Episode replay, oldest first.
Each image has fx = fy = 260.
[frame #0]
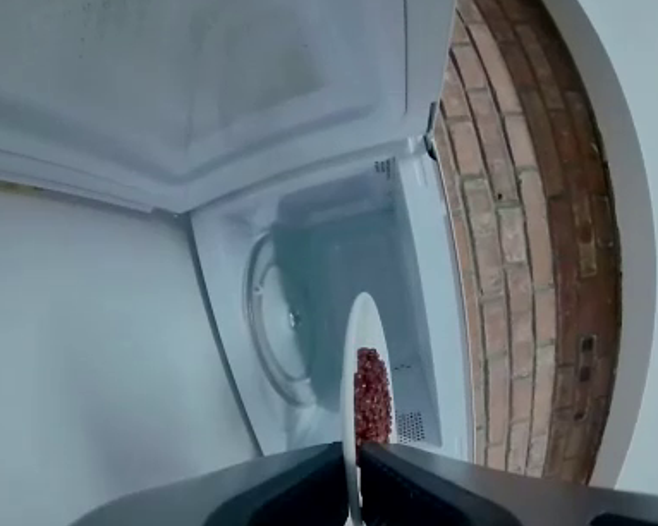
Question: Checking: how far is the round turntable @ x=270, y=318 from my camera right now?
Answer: approx. 30.6cm

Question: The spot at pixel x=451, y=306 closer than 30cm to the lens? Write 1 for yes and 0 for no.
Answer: 1

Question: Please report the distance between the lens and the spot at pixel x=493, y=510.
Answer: approx. 3.8cm

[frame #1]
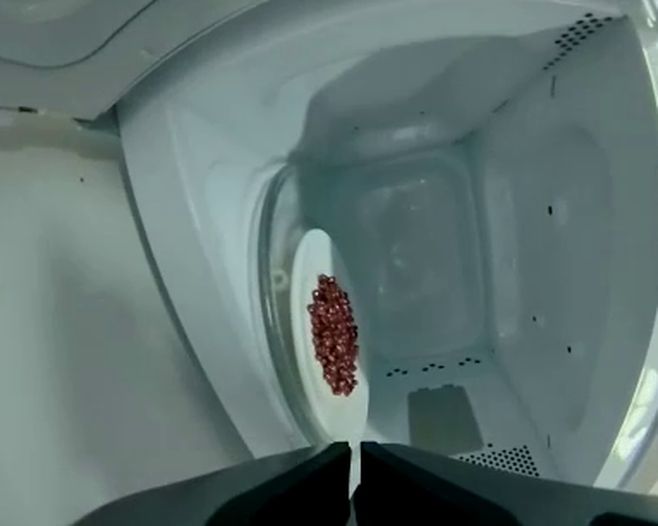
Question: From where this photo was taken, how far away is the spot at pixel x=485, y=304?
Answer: approx. 30.0cm

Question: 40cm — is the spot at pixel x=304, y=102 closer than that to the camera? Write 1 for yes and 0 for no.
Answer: 1

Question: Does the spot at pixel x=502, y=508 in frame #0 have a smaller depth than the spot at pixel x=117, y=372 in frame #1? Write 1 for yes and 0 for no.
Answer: 1

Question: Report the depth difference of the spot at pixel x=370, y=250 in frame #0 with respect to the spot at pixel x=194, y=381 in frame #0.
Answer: approx. 23.9cm

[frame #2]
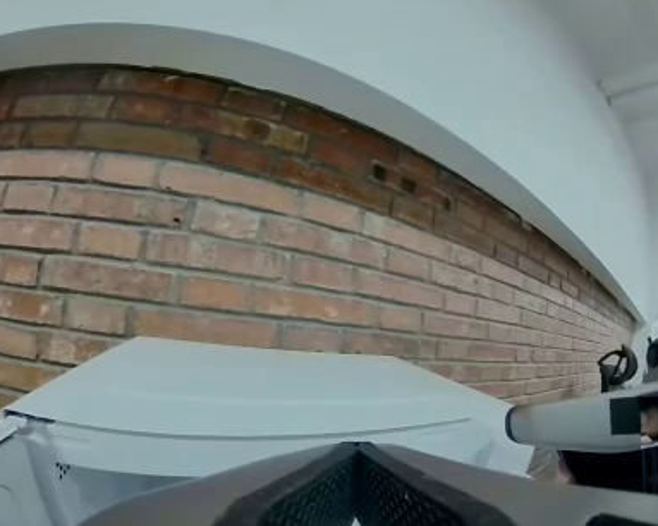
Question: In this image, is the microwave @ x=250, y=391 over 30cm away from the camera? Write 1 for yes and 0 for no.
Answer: 0

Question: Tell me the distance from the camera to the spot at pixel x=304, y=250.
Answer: approx. 46.5cm

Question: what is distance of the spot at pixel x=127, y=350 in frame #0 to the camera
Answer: approx. 16.8cm

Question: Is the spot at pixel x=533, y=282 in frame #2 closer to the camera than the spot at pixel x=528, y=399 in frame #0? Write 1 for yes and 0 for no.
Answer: 0

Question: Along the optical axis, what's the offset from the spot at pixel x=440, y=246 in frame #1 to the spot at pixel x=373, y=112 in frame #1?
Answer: approx. -8.9cm

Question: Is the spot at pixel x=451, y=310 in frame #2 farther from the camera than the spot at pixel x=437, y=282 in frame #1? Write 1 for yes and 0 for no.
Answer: 1

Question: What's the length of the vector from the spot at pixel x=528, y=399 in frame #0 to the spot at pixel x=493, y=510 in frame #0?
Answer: approx. 61.7cm

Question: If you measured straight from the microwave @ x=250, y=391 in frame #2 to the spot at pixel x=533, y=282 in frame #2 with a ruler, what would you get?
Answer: approx. 92.8cm

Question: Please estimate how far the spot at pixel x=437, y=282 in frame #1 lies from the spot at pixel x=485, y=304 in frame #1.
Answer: approx. 7.2cm

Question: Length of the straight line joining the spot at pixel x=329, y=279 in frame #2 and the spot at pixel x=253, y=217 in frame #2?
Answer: approx. 17.0cm

